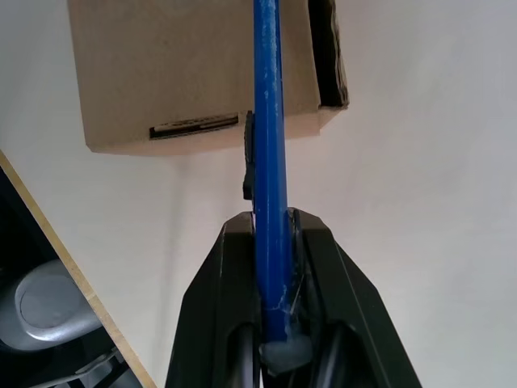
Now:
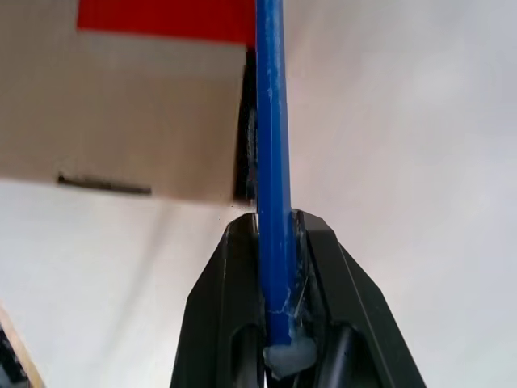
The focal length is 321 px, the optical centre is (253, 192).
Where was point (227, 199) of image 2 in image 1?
[315, 109]
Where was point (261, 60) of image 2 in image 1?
on the gripper
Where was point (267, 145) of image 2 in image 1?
on the gripper
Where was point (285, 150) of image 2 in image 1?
on the gripper
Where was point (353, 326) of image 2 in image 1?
on the gripper
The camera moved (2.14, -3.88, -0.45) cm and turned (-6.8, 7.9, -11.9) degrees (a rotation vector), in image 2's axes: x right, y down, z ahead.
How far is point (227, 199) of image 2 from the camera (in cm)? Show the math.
Match in image 1: (315, 109)
Lens distortion: small
Without the rotation = (315, 109) rotated by (6.8, -7.9, 11.9) degrees = (292, 80)
Parallax in y = 80 - 199 = -119 px
Pixels from centre = 80 - 192 = -112 px
Depth = (focal length * move down - pixels from centre * move ahead) / parallax = (321 * (-3.88) - (-112) * (-0.45)) / (-119) = (-1245.48 - 50.4) / (-119) = -1295.88 / (-119) = 10.9 cm
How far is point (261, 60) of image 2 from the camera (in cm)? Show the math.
Match in image 1: it moves with the camera, so can't triangulate
Depth by eye: about 7.8 cm
